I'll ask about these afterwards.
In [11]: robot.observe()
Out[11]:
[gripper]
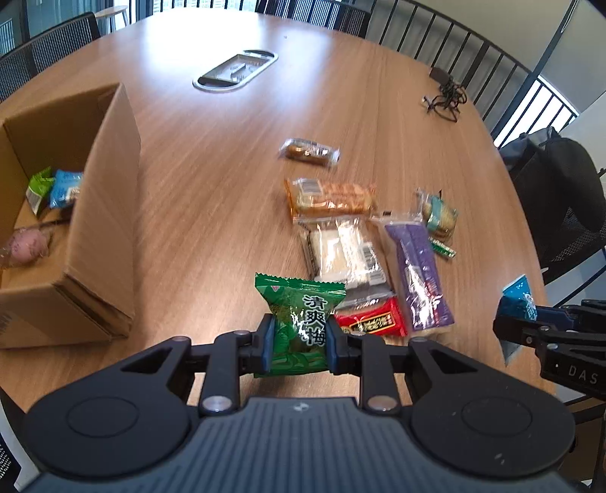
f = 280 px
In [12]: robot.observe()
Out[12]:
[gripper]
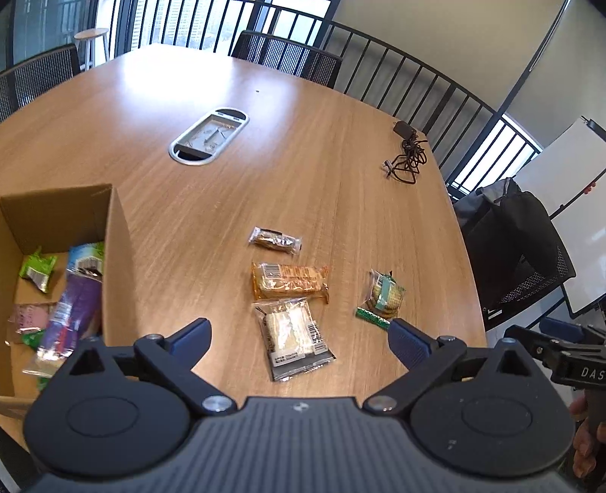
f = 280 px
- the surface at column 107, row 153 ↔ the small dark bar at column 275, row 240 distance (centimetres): 34
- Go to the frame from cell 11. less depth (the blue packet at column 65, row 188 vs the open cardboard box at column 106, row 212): open cardboard box
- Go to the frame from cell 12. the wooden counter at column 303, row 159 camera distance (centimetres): 55
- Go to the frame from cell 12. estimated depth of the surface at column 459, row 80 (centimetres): 137
